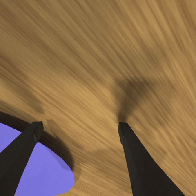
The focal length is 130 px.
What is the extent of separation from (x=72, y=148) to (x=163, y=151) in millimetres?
113

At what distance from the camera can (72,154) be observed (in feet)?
0.586

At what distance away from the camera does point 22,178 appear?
0.794ft

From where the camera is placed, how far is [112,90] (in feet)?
0.349

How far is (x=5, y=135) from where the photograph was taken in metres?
0.145

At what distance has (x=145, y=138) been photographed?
0.144 meters

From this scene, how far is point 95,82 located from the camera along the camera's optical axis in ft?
0.339

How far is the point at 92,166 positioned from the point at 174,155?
4.52 inches

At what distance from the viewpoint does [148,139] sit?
144mm

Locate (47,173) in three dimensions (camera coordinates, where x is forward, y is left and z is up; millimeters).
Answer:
(209, 82, -124)

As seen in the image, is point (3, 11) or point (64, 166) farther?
point (64, 166)

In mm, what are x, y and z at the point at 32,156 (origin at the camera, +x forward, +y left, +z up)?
(182, 93, -83)

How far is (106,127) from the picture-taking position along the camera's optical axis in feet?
0.448

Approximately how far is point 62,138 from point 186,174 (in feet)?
0.616

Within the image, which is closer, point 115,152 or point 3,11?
point 3,11

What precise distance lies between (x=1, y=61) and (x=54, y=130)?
8.6 centimetres
